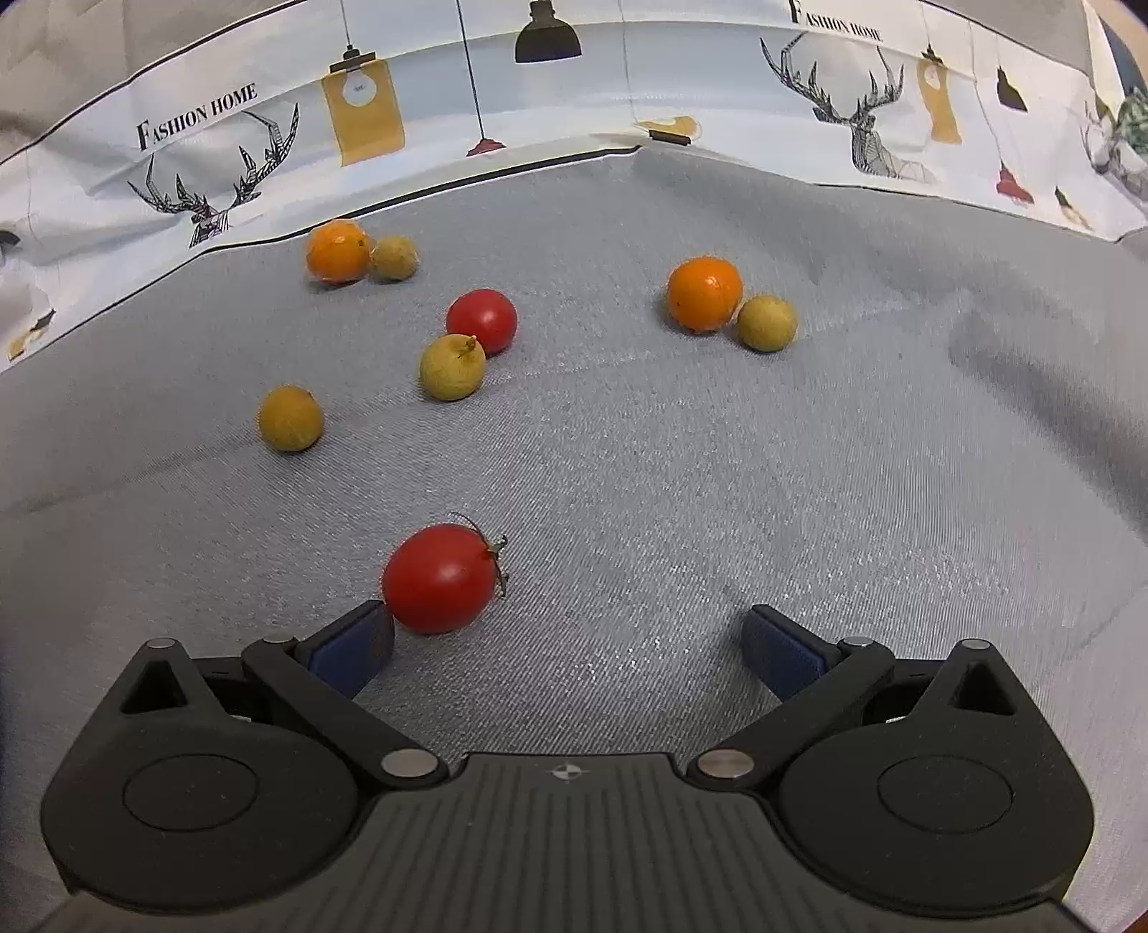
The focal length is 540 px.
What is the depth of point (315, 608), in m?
0.151
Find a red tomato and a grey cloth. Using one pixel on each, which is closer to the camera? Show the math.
Red tomato: at (440, 578), depth: about 13.5 cm
Grey cloth: at (682, 467), depth: about 18.0 cm
Compare the depths: 13.5 < 18.0
Closer to the camera: red tomato
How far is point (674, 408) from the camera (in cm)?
19.8
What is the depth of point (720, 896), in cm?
3.6
